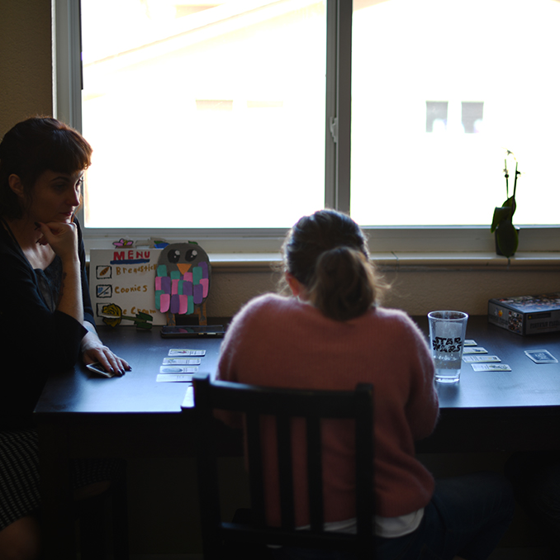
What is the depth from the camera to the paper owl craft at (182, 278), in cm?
195.1
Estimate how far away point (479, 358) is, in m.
1.573
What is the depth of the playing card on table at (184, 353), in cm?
163.2
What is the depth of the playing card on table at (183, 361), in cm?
154.6
